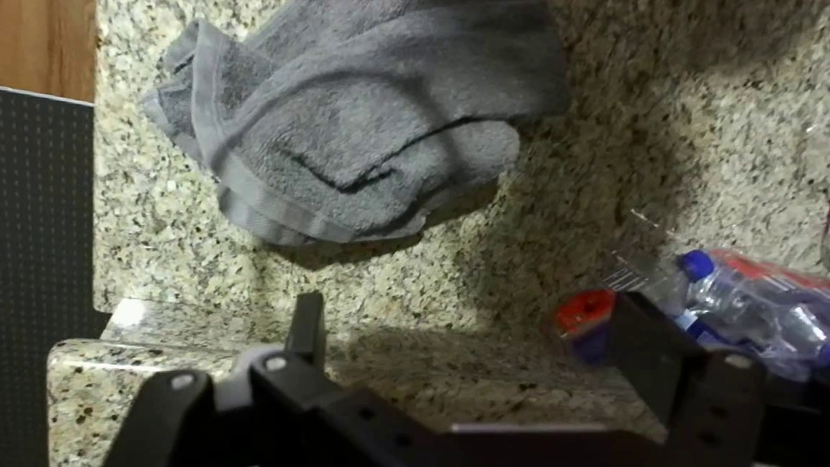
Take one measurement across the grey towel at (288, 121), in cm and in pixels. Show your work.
True span ~ 27.4 cm
Edge pixels: (157, 121), (498, 121)
Span in pixels = 498 - 157 = 341 px
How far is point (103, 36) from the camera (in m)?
0.42
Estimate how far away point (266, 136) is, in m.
0.32
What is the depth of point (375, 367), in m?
0.49
